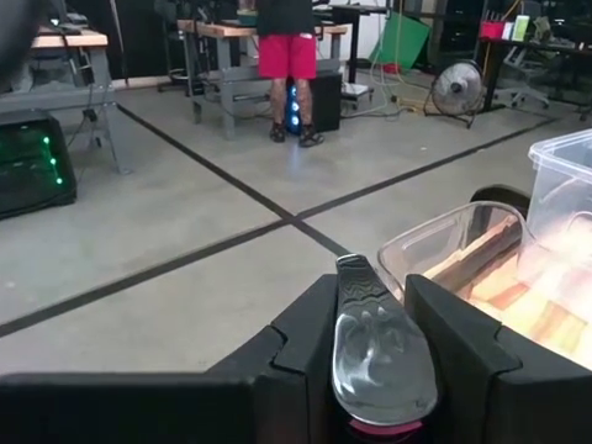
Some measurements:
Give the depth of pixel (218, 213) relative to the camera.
7.8 ft.

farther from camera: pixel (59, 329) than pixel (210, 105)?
Nope.

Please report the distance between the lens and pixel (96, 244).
6.9 ft.

